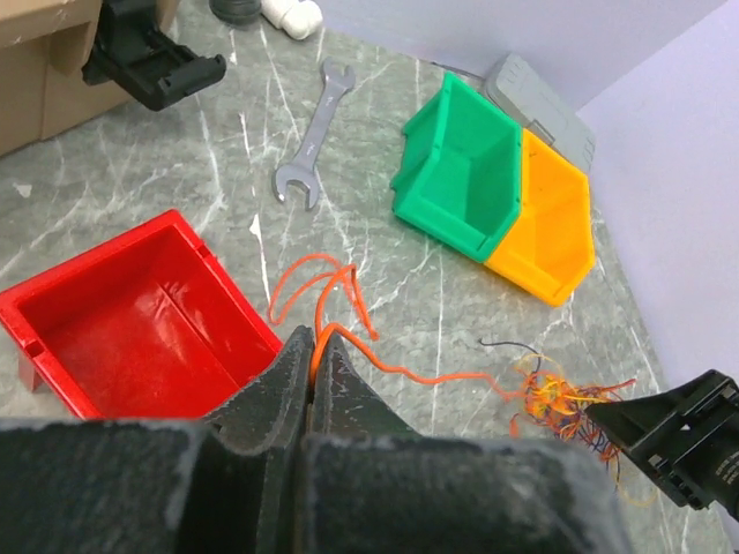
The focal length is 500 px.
Q1. Please tell me the depth of the red bin at (142, 323) as seen from the camera. Use a full sentence.
A1. The camera is separated from the red bin at (142, 323) by 0.353 m.

Q2. Is it the case that the spot at (154, 234) is closer to the camera than the spot at (639, 457)?
A2. yep

Q3. So how far away from us is the spot at (714, 59) in this picture? Use a full sentence.
A3. From where the picture was taken, the spot at (714, 59) is about 0.730 m away.

Q4. I want to know how far the red bin at (142, 323) is from the spot at (363, 498). Use a full sentence.
A4. Going straight from the red bin at (142, 323) to the spot at (363, 498) covers 0.362 m.

Q5. So how far is the spot at (122, 412) from the spot at (91, 142)? Use a full sentence.
A5. Taking depth into account, the spot at (122, 412) and the spot at (91, 142) are 0.215 m apart.

Q6. the depth at the spot at (91, 142)? Use a full sentence.
A6. Along the camera's viewing axis, the spot at (91, 142) is 0.384 m out.

Q7. Tell me the distance from the viewpoint to the spot at (363, 498). Tell me briefly.
A7. The scene depth at the spot at (363, 498) is 0.031 m.

Q8. How far is the spot at (194, 373) from where the picture was taken? Use a full sentence.
A8. In this image, the depth of the spot at (194, 373) is roughly 0.360 m.

